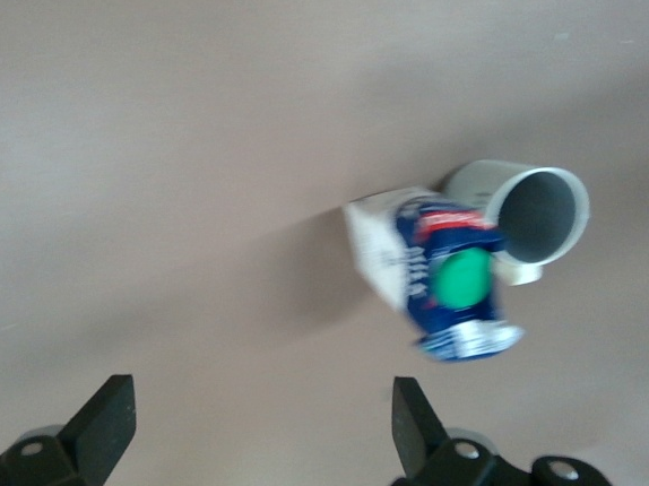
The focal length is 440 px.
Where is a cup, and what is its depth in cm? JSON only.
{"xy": [537, 205], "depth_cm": 40.4}
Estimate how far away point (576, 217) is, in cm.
36.1
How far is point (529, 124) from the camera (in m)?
0.429
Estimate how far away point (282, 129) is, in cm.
40.9
